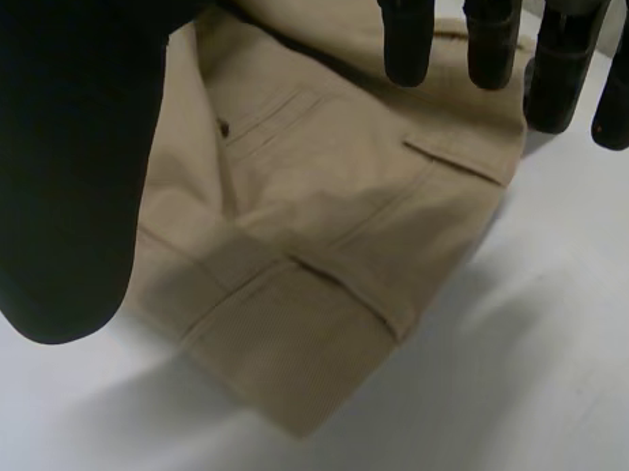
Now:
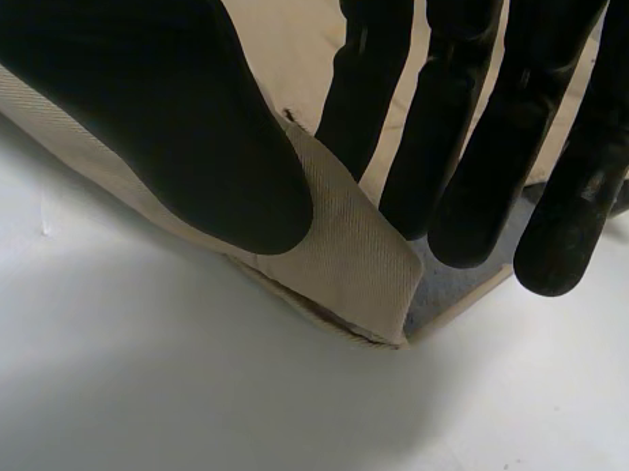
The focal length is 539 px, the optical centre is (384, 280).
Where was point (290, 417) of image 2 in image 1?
[473, 352]
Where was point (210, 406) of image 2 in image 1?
[422, 355]
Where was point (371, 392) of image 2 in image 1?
[517, 325]
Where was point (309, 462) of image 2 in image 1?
[496, 378]
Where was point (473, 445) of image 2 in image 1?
[600, 348]
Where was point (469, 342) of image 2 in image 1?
[573, 274]
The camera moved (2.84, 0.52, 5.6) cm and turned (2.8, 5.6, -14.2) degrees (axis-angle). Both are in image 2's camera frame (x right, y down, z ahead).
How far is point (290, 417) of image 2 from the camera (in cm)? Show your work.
Same point in image 1: (473, 352)
Lens distortion: small
Without the rotation = (473, 352) rotated by (-2.8, -5.6, 14.2) degrees = (397, 391)
Parallax in x = 397 - 290 = 107 px
Pixels from centre = 397 - 384 = 13 px
Depth = (focal length * move right - pixels from centre * move ahead) / parallax = (539 * 2.84 - 13 * 5.6) / 107 = (1530.76 - 72.8) / 107 = 1457.96 / 107 = 13.6 cm
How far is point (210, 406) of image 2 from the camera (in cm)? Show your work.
Same point in image 1: (422, 355)
Lens distortion: small
Without the rotation = (422, 355) rotated by (-2.8, -5.6, 14.2) degrees = (347, 382)
Parallax in x = 347 - 210 = 137 px
Pixels from centre = 347 - 384 = -37 px
Depth = (focal length * move right - pixels from centre * move ahead) / parallax = (539 * 2.84 - (-37) * 5.6) / 137 = (1530.76 - (-207.2)) / 137 = 1737.96 / 137 = 12.7 cm
